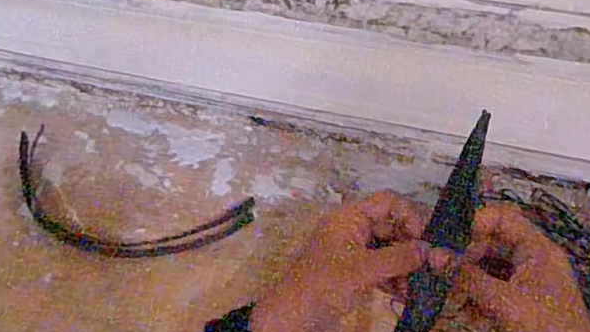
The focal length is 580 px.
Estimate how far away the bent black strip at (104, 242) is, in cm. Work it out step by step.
Opposite edges: (18, 140), (254, 219)
Physical size: about 22.1 cm
Apparent size = sqrt((254 - 18)^2 + (219 - 140)^2) = 249 px
Depth = focal length * physical size / apparent size = 580 * 22.1 / 249 = 51.5 cm
